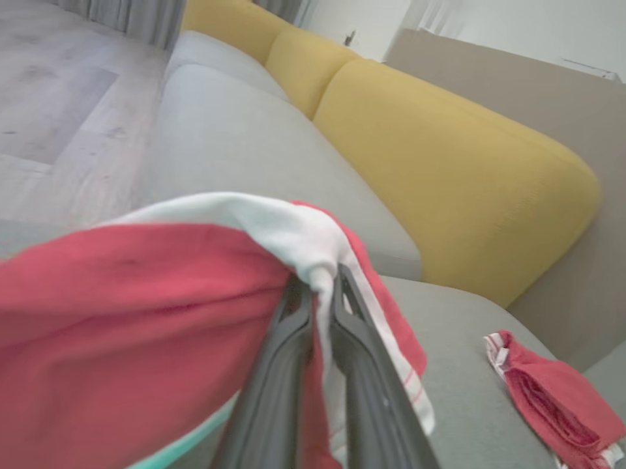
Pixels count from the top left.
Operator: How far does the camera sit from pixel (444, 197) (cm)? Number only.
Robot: 77.7
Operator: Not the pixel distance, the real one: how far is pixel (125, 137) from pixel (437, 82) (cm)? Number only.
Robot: 127.8
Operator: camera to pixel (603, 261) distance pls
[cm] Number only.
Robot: 72.5
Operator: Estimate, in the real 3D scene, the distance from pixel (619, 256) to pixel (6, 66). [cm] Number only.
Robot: 220.5
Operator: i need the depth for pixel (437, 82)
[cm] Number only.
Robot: 133.5
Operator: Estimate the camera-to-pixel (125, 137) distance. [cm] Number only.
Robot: 126.2
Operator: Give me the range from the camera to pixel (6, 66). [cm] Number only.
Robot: 130.5
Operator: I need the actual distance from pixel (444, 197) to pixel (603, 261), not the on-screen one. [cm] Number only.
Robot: 40.8
